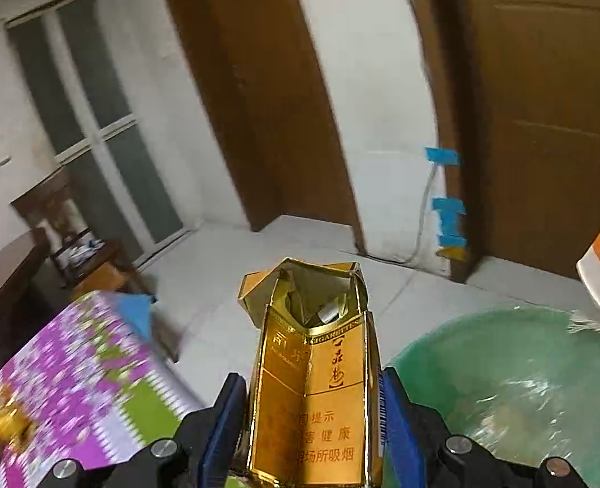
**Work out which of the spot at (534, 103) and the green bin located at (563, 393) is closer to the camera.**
the green bin located at (563, 393)

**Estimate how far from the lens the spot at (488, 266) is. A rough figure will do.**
approximately 1.4 m

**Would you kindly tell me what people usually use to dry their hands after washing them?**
A towel.

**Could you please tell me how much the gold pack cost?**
Sorry, the photo can't tell me that.

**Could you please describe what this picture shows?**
A gripper holds an open gold cigarette pack in a room with a pale tiled floor, beside a green translucent bin and a table with a colourful floral cover.

